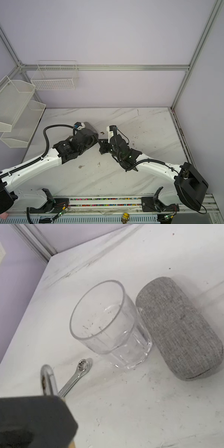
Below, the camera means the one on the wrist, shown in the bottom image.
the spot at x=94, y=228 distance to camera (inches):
26.4
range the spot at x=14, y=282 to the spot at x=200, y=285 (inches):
18.9
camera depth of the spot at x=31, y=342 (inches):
22.7
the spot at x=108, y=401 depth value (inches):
14.7
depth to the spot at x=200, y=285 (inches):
15.6
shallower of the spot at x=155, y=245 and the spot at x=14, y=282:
spot at x=155, y=245
